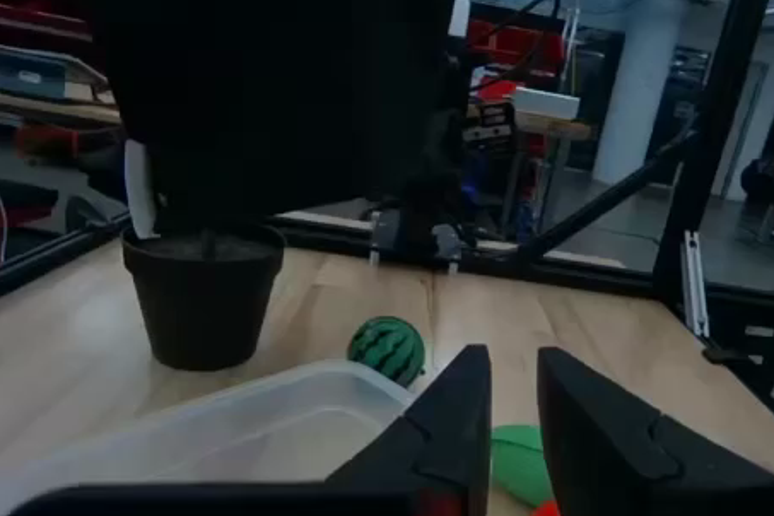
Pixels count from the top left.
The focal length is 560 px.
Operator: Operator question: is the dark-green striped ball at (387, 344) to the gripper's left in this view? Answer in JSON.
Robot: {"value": true}
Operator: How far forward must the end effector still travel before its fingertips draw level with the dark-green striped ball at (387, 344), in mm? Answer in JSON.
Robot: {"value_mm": 296}
